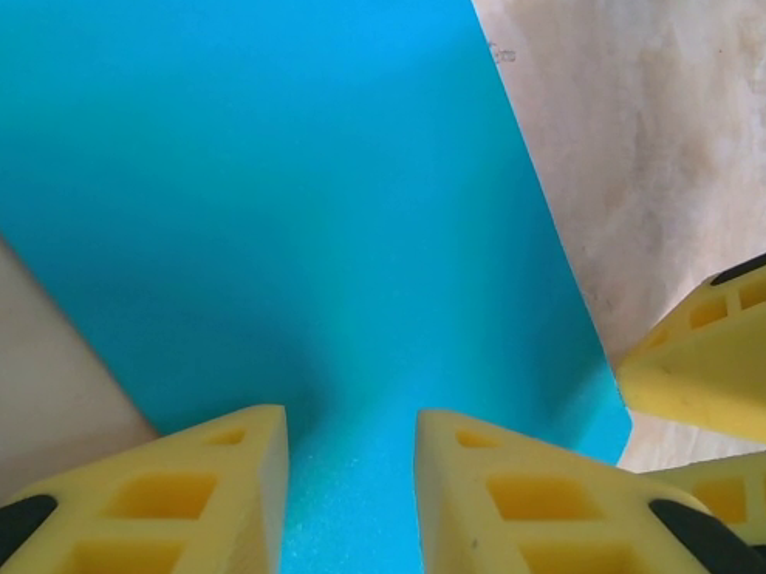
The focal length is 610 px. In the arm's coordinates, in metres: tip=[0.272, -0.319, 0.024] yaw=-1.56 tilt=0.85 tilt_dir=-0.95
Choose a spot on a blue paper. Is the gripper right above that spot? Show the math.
Blue paper: pixel (195, 62)
Spot straight below the gripper: (306, 418)
Gap right in the image ≈ -0.020 m
Gap up in the image ≈ 0.056 m
Image right, in the arm's axes = (cos(yaw), sin(yaw)) = (cos(-1.56), sin(-1.56)) = (0.011, -1.000)
Image up, in the arm's axes = (-sin(yaw), cos(yaw)) = (1.000, 0.011)
Move = gap right × image right + gap up × image up = -0.020 × (0.011, -1.000) + 0.056 × (1.000, 0.011) = (0.056, 0.021) m
New position = tip + move = (0.272, -0.319) + (0.056, 0.021) = (0.328, -0.298) m
Length of the move = √(0.056² + 0.021²) = 0.060 m
Lined up (within 0.02 m)? 0.060 ≥ 0.02, so no
